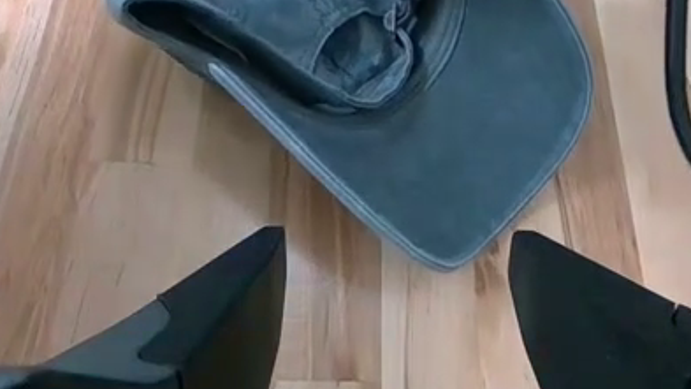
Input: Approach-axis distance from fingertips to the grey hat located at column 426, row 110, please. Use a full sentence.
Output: The fingertips would draw even with the grey hat located at column 426, row 110 after a forward move of 6.8 in.
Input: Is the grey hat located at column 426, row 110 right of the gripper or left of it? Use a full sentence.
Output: The lateral correction needed for the grey hat located at column 426, row 110 is to the right.
